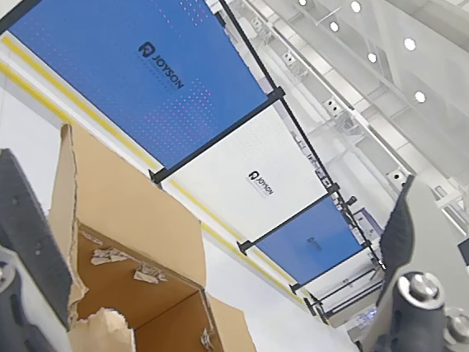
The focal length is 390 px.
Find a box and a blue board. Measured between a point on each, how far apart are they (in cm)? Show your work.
Box: at (144, 316), depth ≈ 62.3 cm
Blue board: at (129, 33), depth ≈ 223.1 cm
Gap in the image plane ≈ 104.6 cm
Depth gap = 223.1 - 62.3 = 160.8 cm
Total distance = √(gap in the image plane² + depth gap²) = √(104.6² + 160.8²) = 191.8 cm
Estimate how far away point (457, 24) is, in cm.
815.4
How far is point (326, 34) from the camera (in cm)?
1027.9
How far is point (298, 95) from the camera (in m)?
9.386
